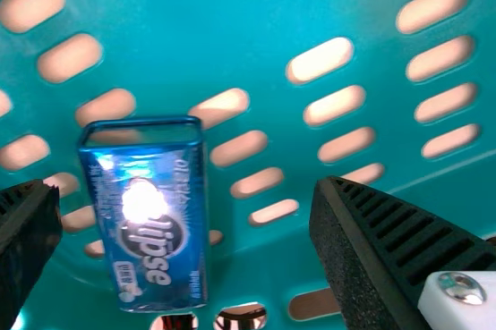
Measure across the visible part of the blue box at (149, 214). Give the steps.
Real size ~ 3.7 cm
Endpoints: (97, 218), (205, 211)
Size in the image = sqrt((205 - 97)**2 + (218 - 211)**2) = 108 px
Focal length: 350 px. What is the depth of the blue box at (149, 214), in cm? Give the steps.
Distance = focal length * real size / size in the image = 350 * 3.7 / 108 = 12.0 cm
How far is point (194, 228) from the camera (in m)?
0.123
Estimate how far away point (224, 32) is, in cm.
11.2
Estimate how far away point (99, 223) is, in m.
0.122
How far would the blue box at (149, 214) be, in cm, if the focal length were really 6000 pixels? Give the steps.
Distance = focal length * real size / size in the image = 6000 * 3.7 / 108 = 205.6 cm
